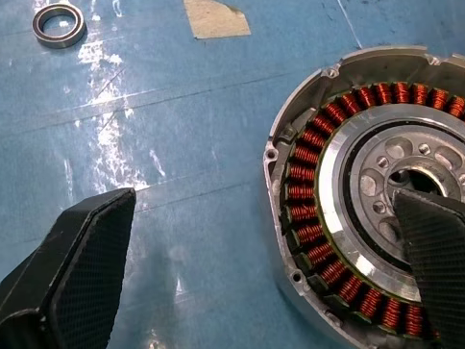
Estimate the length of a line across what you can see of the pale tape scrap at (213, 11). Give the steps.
Physical size ~ 2.4 cm
Endpoints: (186, 14), (239, 10)
Size in pixels = sqrt((239 - 186)**2 + (14 - 10)**2) = 53 px
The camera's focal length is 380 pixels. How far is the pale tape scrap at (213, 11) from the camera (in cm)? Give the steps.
Distance from the camera = focal length * physical size / size in pixels = 380 * 2.4 / 53 = 17.2 cm
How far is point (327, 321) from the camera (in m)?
0.100
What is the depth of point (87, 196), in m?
0.134
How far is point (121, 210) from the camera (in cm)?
8.8
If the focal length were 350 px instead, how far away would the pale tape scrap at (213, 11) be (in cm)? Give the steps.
Distance from the camera = focal length * physical size / size in pixels = 350 * 2.4 / 53 = 15.8 cm
